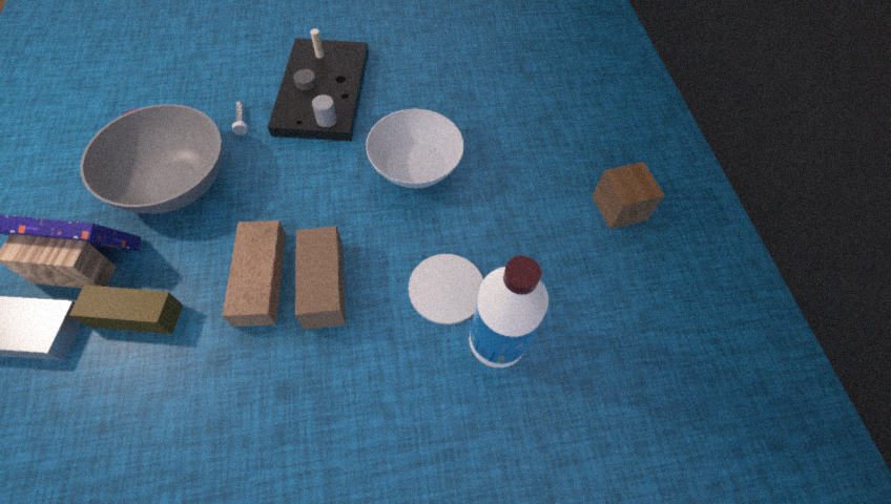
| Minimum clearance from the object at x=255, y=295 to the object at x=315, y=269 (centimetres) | 2.4 |
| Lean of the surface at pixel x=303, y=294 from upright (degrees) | 90 |
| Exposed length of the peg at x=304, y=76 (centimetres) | 1.3 |
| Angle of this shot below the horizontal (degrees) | 61 |
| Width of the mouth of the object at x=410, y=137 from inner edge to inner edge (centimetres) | 12.2 |
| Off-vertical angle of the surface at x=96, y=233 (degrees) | 1 |
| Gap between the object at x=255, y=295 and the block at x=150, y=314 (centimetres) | 5.9 |
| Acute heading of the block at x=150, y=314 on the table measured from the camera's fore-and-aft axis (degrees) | 89 |
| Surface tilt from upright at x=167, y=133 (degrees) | 36 |
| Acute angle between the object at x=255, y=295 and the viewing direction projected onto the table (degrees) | 7 |
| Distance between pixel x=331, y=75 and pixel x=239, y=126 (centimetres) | 15.4 |
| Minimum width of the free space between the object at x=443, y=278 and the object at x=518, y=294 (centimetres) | 0.8 |
